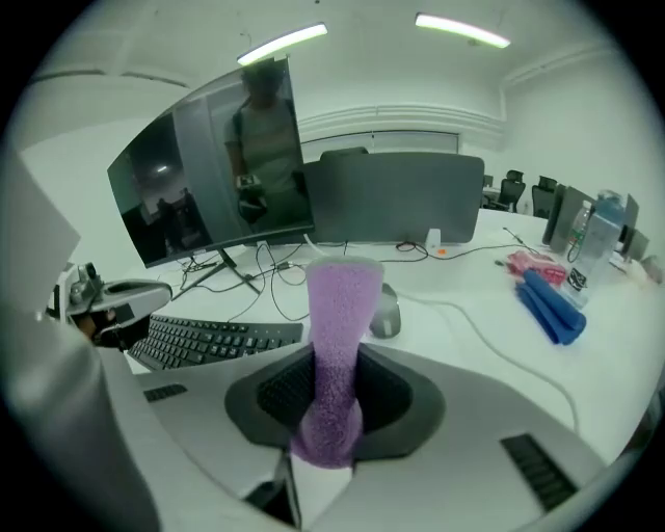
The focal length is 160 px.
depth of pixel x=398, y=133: 2391 mm
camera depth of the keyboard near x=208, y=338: 200 mm
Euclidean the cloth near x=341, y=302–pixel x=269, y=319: 226 mm
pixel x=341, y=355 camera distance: 88 mm
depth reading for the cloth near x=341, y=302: 99 mm
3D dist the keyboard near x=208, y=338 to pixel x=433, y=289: 414 mm
